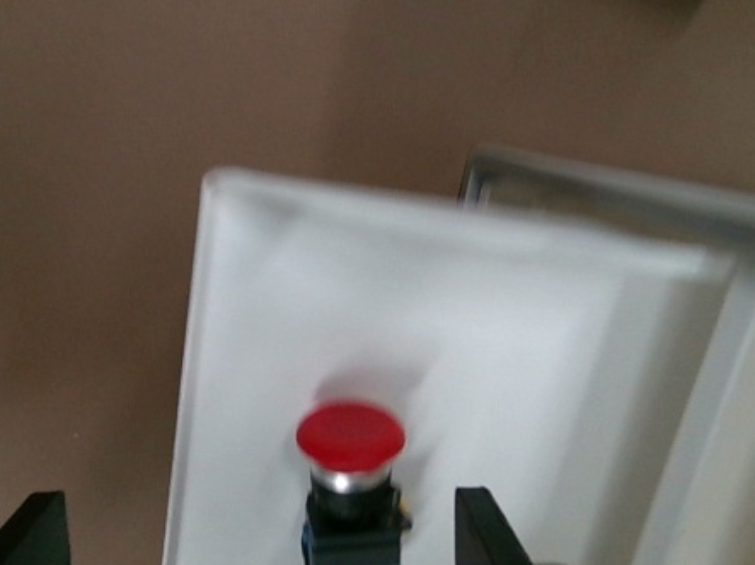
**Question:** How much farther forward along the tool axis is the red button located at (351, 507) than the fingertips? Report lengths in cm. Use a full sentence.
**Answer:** In the gripper's forward direction, the gap from the tips to the red button located at (351, 507) measures 6.3 cm.

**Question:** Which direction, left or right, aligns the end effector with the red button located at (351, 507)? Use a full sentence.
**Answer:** To grasp the red button located at (351, 507), the jaws have to slide right.

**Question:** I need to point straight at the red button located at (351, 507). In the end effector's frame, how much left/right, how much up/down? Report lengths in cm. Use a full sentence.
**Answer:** Aligning the claw with the red button located at (351, 507) in the gripper frame takes 2.8 cm right and 3.4 cm down.

